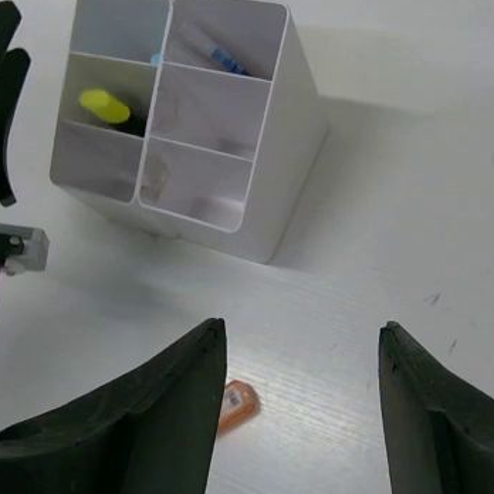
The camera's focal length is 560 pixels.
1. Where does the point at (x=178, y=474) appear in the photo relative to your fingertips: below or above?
The point at (x=178, y=474) appears below the fingertips in the photo.
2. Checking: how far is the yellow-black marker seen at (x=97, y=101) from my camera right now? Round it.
Somewhere near 47 cm.
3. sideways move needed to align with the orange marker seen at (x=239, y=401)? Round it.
I'd say 6 cm left.
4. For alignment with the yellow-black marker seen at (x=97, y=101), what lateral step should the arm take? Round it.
19 cm left.
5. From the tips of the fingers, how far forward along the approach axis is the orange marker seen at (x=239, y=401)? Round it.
That'd be 10 cm.
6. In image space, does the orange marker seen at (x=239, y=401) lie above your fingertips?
No.
